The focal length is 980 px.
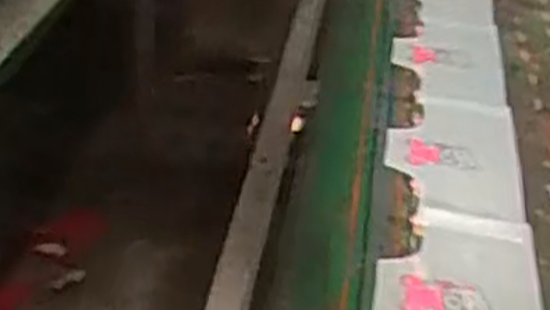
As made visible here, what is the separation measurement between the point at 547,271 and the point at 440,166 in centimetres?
20.4

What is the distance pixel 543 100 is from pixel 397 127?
215mm

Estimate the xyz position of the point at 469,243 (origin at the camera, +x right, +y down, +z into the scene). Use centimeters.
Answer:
(19.5, 8.9, 97.7)

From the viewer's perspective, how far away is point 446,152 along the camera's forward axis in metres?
1.140

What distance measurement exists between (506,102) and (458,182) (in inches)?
9.23

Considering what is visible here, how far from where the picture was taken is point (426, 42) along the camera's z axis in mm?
1420

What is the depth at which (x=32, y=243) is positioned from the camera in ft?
7.885

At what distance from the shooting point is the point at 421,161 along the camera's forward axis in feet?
3.664

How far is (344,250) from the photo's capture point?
100.8cm

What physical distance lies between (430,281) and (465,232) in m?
0.094

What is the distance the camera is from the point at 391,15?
5.038 feet

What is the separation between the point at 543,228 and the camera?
1017mm

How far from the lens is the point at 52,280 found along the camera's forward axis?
232.4 centimetres

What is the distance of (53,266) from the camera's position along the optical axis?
2373 mm

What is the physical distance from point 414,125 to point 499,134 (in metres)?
0.102

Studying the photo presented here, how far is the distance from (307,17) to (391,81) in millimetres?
173

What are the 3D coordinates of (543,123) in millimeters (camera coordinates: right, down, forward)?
(339, -40, 1237)

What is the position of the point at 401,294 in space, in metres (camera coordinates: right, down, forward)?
(0.117, 0.129, 0.900)
